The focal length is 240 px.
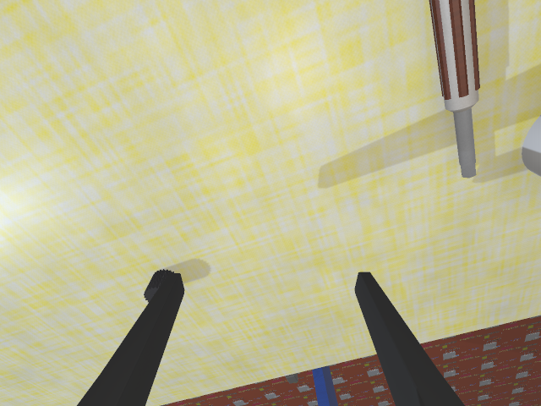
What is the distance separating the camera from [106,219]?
184 mm

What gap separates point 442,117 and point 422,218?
7.8 cm

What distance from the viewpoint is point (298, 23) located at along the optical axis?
5.10 inches

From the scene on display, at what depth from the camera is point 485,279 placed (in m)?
0.23

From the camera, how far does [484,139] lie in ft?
0.54

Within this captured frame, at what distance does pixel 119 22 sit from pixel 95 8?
12 mm

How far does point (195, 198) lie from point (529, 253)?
0.29m

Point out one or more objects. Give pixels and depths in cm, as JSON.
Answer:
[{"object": "screwdriver", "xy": [458, 70], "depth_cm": 12.9}]

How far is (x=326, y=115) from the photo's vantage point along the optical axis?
153 mm

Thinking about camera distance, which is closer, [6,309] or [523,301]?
[6,309]

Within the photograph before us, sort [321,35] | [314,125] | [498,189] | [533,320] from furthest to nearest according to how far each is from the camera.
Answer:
[533,320]
[498,189]
[314,125]
[321,35]

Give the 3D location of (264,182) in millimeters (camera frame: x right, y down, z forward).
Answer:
(-5, -15, 174)

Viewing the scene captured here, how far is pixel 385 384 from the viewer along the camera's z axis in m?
2.19

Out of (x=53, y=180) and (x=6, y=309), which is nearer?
(x=53, y=180)

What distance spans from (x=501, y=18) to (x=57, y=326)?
16.44 inches

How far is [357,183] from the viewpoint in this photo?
177 mm

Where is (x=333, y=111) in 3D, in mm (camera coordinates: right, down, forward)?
(39, -57, 152)

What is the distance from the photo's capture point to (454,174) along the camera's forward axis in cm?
17.7
